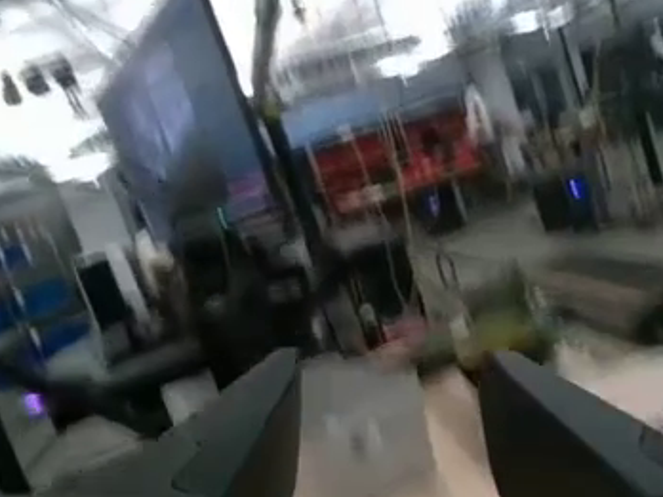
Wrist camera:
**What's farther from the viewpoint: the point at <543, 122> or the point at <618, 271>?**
point at <543, 122>

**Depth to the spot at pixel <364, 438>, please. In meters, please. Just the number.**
0.52

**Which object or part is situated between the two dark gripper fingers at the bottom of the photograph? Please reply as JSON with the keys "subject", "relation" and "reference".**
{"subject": "pale, blurred box-like surface", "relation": "between", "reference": "the two dark gripper fingers"}

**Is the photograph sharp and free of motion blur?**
No, it is not.

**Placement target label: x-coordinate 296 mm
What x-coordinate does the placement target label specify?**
The placement target label specifies an x-coordinate of 296 mm.

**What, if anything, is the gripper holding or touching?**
The gripper does not appear to be clearly holding anything, although a blurred pale surface is visible between its fingers.

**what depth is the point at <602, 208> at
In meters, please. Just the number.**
5.36

